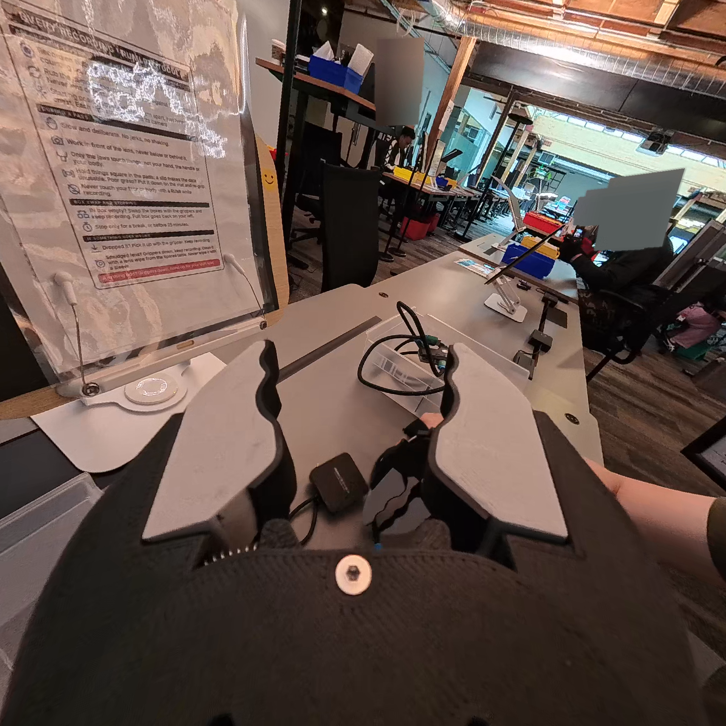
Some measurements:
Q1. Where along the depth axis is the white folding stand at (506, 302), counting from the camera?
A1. 125.1 cm

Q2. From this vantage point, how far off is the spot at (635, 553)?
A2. 5.6 cm

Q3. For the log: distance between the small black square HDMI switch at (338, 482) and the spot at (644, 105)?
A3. 659.5 cm

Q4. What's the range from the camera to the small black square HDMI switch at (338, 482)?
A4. 39.2 cm

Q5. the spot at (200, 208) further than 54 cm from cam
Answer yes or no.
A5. no

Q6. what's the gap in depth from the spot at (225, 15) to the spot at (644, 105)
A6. 390.8 cm

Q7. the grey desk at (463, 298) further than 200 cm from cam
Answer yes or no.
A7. no

